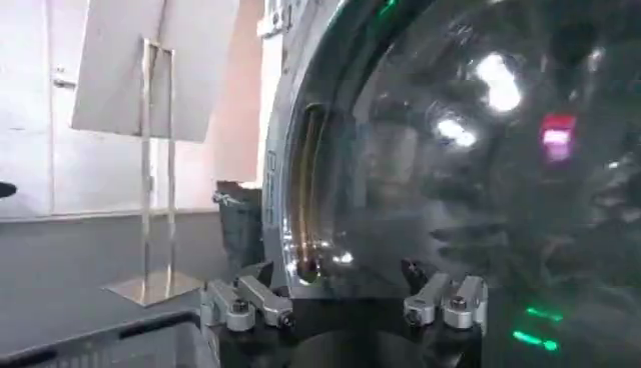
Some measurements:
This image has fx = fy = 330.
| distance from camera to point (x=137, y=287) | 4.7 feet |
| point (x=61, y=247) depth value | 6.5 feet |
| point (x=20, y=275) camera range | 5.0 feet |
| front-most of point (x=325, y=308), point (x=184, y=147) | Point (x=325, y=308) |
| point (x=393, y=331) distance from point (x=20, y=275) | 6.7 feet |
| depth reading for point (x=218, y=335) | 0.4 feet |
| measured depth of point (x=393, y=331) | 0.4 feet |
